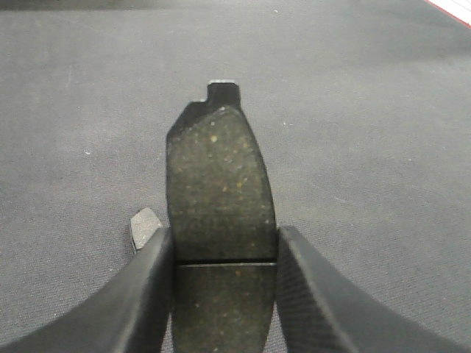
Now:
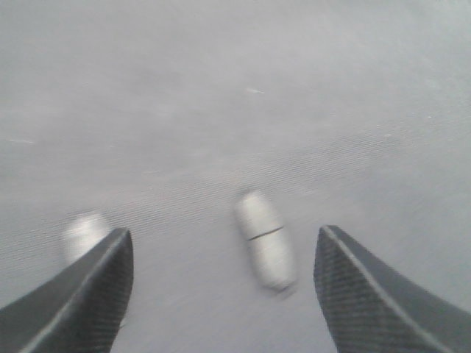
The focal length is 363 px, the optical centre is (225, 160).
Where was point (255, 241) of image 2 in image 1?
hidden
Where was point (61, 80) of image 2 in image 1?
[112, 107]
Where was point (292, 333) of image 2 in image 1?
hidden
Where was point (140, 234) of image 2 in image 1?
hidden
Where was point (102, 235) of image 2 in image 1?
[149, 225]
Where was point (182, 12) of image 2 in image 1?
[216, 63]
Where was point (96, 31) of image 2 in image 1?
[142, 73]
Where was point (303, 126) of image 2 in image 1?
[330, 150]
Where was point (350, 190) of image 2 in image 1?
[381, 202]
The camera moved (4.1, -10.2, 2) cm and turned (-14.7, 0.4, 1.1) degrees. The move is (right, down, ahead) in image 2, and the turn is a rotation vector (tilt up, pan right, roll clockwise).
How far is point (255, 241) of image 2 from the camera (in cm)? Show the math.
In image 1: hidden, so can't triangulate
Depth by eye ≈ 38.6 cm
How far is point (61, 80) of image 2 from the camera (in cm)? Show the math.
In image 1: (112, 107)
Lens distortion: small
Corrected for the turn = (112, 107) rotated by (14.7, -0.4, -1.1) degrees = (99, 8)
Disparity in y = 8 − 80 = -72 px
Pixels from centre = 8 − 160 = -152 px
Depth = (focal length × move down − pixels from centre × move ahead) / disparity = (363 × (-10.2) − (-152) × 2) / (-72) = (-3702.6 − (-304)) / (-72) = -3398.6 / (-72) = 47.2 cm
